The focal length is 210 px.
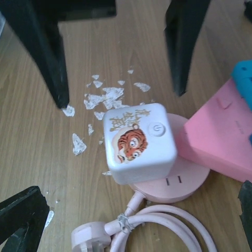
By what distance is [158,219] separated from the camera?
196 millimetres

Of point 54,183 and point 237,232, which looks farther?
point 54,183

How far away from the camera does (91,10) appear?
0.534 ft

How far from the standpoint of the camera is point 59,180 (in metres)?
0.258

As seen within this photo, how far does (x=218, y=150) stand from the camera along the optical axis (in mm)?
189

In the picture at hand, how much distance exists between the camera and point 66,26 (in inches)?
17.05

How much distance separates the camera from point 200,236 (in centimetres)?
20.2

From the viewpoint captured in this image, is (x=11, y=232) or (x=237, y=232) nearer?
(x=11, y=232)

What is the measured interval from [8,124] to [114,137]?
221 millimetres

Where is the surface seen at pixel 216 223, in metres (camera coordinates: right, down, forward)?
(0.095, 0.102, 0.206)

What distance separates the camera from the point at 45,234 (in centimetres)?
22.8

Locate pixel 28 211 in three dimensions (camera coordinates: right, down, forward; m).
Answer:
(-0.039, 0.034, 0.083)

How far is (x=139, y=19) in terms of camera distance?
1.357 feet

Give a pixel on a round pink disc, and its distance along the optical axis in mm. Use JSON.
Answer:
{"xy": [183, 184], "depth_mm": 205}

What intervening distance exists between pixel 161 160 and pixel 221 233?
11.7 centimetres

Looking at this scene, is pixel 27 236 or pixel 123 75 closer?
pixel 27 236

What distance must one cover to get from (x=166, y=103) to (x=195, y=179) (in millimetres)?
127

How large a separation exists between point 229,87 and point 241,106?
27 mm
